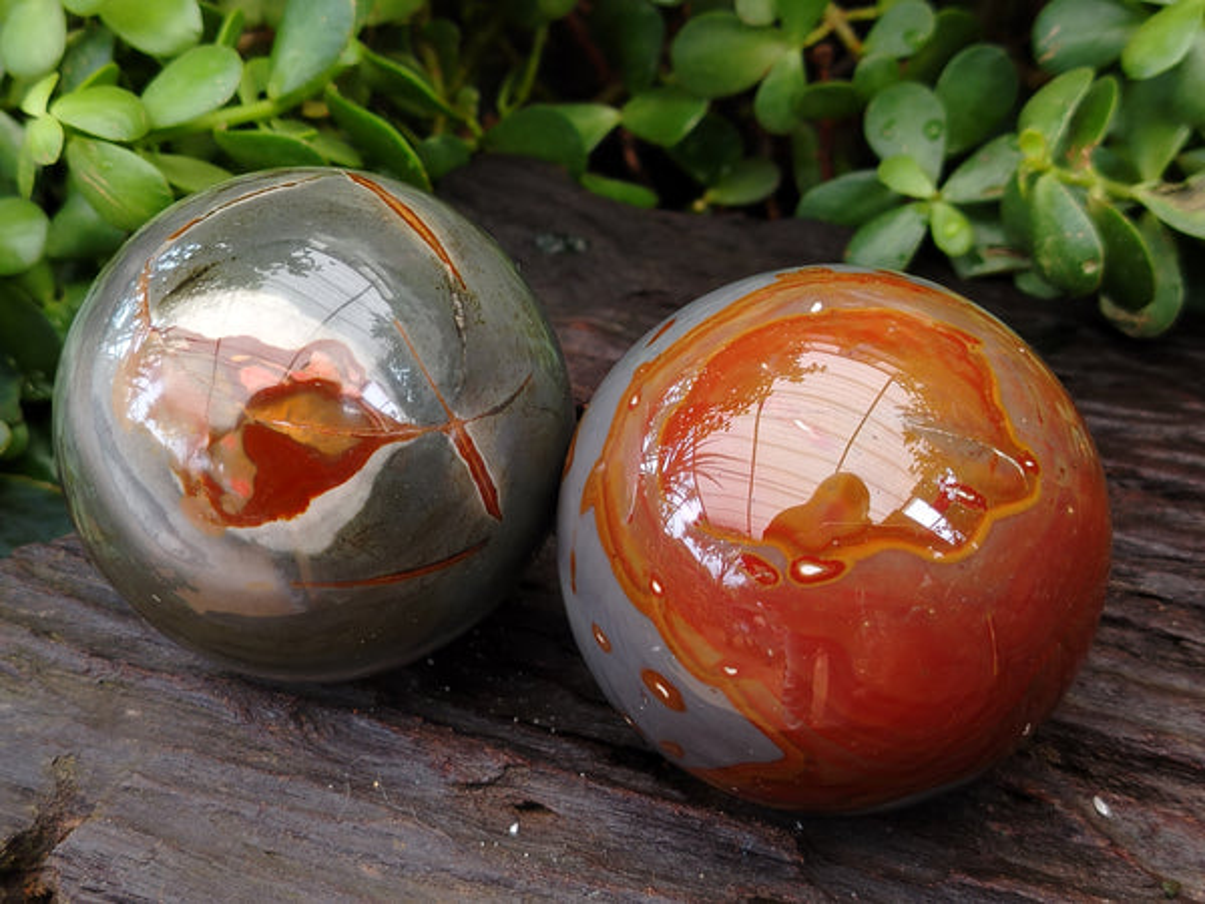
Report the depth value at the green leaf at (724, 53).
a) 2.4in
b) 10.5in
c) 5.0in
b
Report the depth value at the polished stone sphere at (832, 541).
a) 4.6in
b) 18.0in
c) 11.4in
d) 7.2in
d
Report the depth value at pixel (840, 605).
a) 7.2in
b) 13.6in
a
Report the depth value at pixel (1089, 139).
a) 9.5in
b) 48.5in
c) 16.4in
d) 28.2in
a
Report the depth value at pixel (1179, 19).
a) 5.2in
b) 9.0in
b
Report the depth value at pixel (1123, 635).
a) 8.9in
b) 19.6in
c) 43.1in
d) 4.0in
a
